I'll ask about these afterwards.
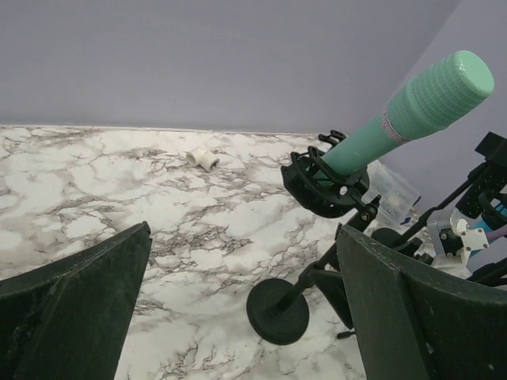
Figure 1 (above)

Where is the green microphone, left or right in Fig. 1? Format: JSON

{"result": "right"}

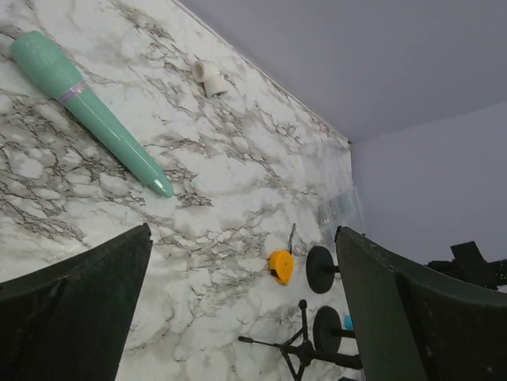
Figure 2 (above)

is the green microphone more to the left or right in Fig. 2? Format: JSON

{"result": "left"}

